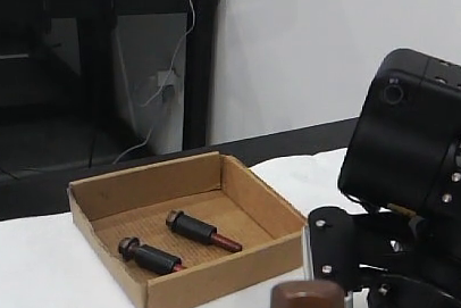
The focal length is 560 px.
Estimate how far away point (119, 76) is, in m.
1.936
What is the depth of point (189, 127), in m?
1.581
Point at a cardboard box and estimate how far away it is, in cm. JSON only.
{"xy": [116, 206], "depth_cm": 51.9}
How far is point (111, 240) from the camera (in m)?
0.492
